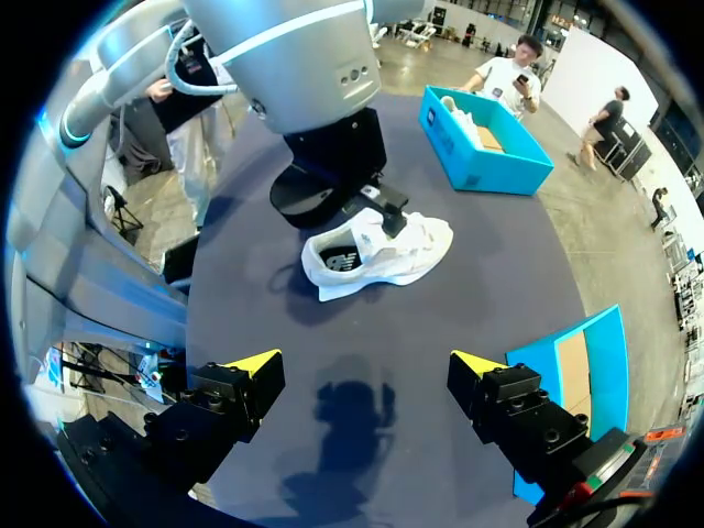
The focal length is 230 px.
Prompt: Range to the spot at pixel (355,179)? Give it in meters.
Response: Approx. 0.19 meters

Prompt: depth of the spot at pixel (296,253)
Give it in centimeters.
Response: Approx. 45 centimeters

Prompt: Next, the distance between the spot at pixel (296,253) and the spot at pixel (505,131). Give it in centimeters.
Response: Approx. 79 centimeters

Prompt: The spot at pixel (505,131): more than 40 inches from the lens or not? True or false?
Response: False

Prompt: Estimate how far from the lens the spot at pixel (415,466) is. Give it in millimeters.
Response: Approx. 295 millimeters

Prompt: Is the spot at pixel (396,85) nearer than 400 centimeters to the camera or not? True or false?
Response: True

